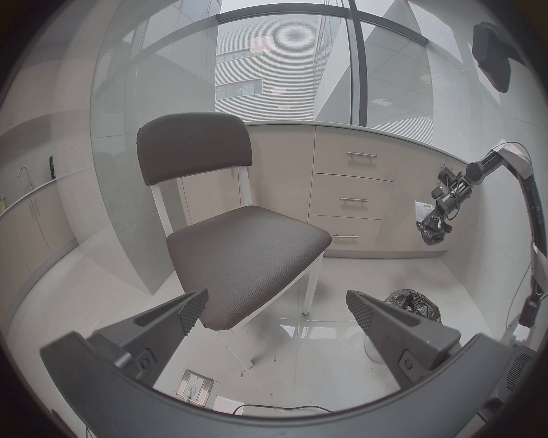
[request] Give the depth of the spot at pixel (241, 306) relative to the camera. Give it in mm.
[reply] 210 mm
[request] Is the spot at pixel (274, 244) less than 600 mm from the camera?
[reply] yes
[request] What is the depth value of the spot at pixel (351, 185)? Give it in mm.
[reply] 678 mm
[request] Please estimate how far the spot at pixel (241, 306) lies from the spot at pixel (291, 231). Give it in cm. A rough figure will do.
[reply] 24 cm
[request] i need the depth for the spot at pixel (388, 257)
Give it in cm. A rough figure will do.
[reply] 90 cm
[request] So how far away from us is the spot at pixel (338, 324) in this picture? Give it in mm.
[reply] 545 mm
